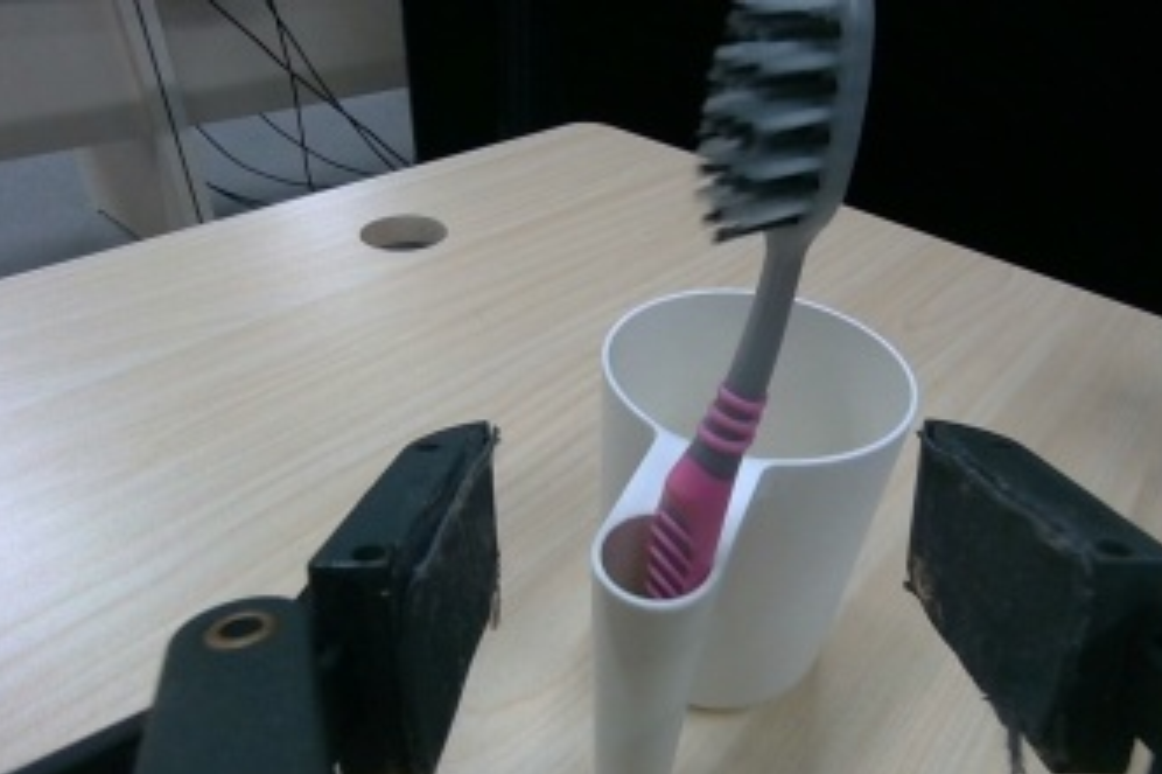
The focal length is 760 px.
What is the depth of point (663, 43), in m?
1.11
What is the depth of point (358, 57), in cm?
162.1
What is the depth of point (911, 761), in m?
0.21
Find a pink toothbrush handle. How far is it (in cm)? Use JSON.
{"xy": [694, 488], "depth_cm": 12.1}
